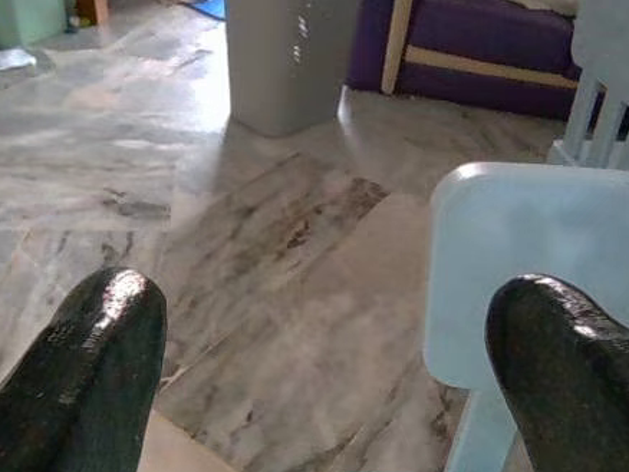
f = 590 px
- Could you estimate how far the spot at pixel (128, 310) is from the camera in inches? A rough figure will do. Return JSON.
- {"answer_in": 3}
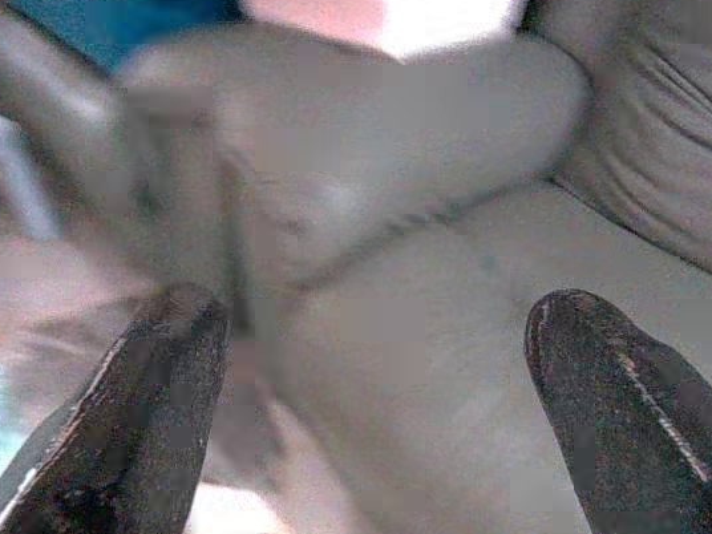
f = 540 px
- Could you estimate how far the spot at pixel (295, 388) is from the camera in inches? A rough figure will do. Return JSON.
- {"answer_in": 27}
